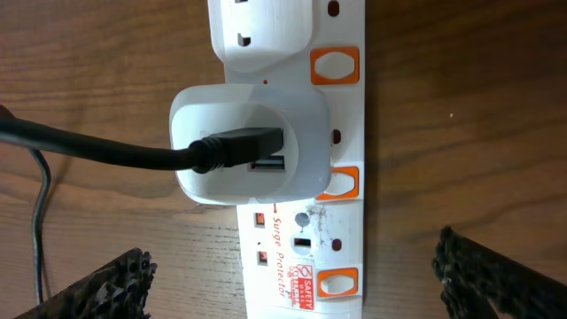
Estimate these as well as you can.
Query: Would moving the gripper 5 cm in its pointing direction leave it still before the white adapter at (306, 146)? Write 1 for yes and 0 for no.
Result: 0
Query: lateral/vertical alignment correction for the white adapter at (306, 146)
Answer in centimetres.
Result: Right by 0.9 cm; up by 3.3 cm
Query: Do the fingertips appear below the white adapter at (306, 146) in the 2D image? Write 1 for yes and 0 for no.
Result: 1
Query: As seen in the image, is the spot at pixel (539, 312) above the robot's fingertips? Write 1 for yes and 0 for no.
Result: 0
